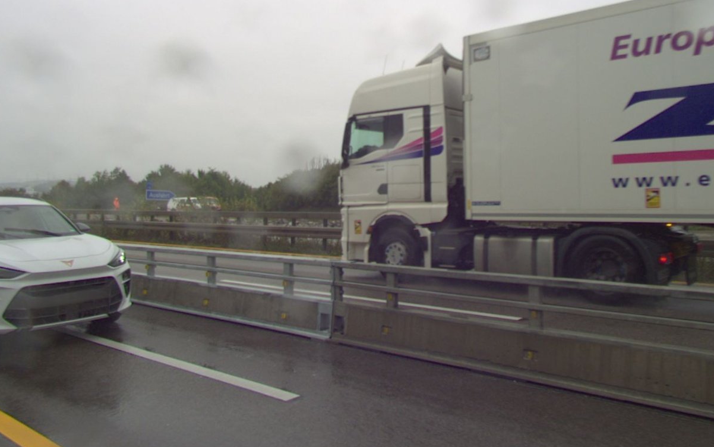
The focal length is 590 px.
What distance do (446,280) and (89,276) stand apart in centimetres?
579

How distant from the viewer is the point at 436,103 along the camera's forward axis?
9815 millimetres

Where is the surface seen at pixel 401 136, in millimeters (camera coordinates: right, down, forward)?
(782, -1474, 10228)

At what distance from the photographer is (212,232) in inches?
790

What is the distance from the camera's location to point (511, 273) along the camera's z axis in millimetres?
9030

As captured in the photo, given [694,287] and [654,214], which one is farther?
[654,214]

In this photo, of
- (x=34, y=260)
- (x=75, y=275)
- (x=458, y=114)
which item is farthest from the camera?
(x=458, y=114)

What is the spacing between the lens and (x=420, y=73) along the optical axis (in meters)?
9.98

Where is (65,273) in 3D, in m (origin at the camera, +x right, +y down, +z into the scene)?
(-3.49, 0.57, 7.14)

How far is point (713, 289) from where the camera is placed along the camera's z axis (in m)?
4.00

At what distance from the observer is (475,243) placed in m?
9.31

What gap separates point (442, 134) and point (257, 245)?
11241mm

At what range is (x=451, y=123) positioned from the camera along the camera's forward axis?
9803 mm

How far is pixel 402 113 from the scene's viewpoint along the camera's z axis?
9.97 m

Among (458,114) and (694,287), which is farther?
(458,114)

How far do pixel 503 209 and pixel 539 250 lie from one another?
2.62 ft

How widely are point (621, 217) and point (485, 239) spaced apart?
200 centimetres

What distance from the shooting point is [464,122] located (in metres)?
9.32

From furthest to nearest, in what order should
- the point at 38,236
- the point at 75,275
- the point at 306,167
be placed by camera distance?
the point at 306,167 > the point at 38,236 > the point at 75,275

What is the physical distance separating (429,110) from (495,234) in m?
2.34

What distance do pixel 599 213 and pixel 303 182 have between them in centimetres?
5785

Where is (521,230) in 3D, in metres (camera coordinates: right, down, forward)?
(2.50, 0.09, 8.94)

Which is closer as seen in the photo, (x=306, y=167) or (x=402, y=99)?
(x=402, y=99)
